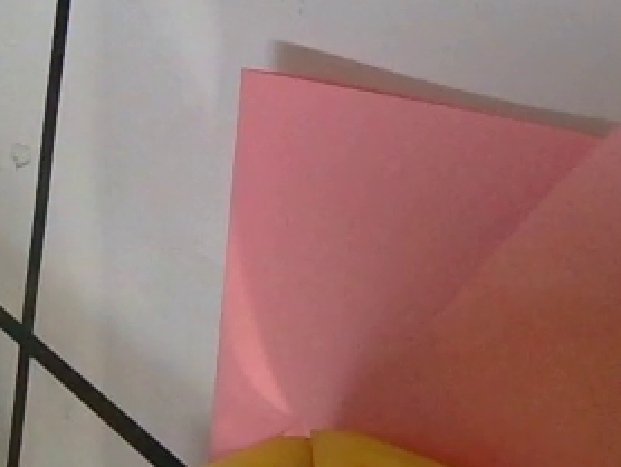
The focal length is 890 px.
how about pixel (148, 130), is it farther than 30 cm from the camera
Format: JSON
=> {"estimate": false}
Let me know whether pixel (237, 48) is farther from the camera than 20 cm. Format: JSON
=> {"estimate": false}
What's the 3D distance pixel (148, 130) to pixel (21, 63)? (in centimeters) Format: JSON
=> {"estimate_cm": 3.7}
